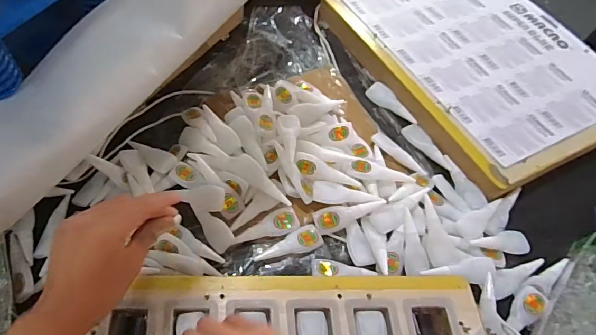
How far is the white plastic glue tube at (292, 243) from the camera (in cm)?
48.8
